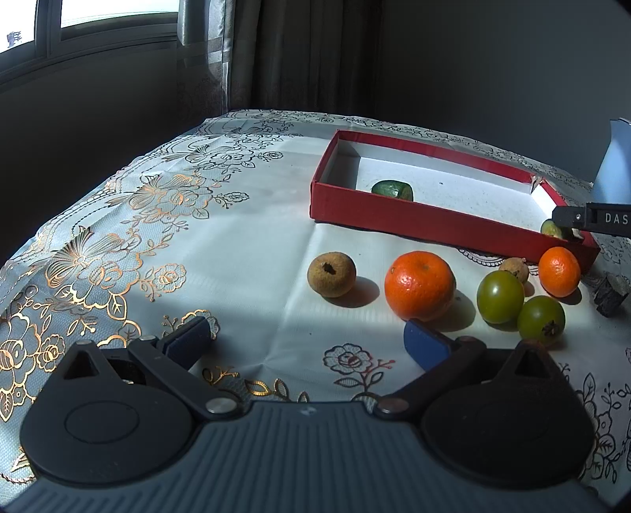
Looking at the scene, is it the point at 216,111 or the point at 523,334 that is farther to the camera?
the point at 216,111

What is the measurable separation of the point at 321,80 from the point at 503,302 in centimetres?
92.5

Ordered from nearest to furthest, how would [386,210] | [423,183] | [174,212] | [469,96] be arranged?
[386,210] → [174,212] → [423,183] → [469,96]

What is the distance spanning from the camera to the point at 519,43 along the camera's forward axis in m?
0.800

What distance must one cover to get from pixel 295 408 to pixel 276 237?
0.176 m

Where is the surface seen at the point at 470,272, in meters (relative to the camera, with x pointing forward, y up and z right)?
(0.209, -0.018, 0.129)

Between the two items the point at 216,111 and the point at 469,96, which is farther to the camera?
the point at 469,96

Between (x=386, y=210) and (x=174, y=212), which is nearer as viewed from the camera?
(x=386, y=210)

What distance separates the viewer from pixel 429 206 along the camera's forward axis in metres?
0.213

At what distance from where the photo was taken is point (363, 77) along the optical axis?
1.125 metres

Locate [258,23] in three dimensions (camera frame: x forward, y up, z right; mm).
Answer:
(582, 583, -128)

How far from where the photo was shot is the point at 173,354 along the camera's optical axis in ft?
0.328

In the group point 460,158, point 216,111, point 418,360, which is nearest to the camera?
point 418,360

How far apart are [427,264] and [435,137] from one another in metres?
0.488

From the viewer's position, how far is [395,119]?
1.243 metres

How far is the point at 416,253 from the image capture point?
0.172m

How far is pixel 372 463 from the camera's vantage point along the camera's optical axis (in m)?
0.042

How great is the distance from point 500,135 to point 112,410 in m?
1.493

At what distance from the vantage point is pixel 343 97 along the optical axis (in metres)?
1.063

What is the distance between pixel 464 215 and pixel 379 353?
0.446 ft

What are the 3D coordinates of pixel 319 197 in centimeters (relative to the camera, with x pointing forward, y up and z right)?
(23.3, 4.2, 0.9)

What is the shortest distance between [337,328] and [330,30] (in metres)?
0.990

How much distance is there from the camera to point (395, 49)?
3.510 ft
